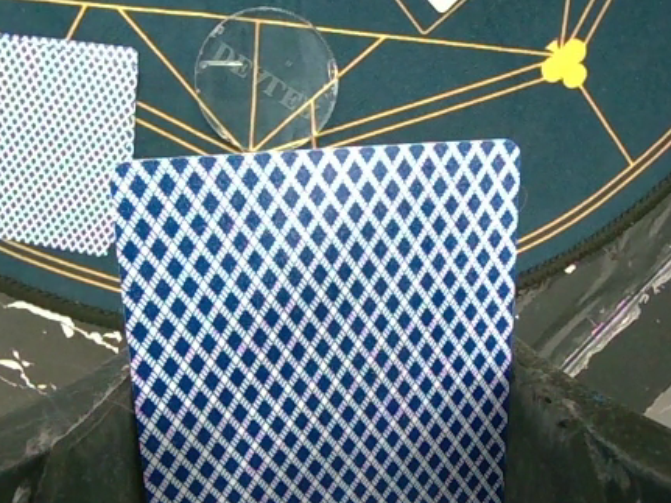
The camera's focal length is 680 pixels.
Query: Checking: how far is pixel (335, 133) from my camera right now, in centimetres?
Result: I'd say 31.3 cm.
Query: Depth reading at pixel (296, 218), in centimetres?
Result: It's about 10.1 cm away.
Query: farther from camera: pixel (453, 70) or pixel (394, 182)?
Result: The more distant is pixel (453, 70).
Query: Range to pixel (632, 154), in centimetres?
Result: Looks like 33.4 cm.
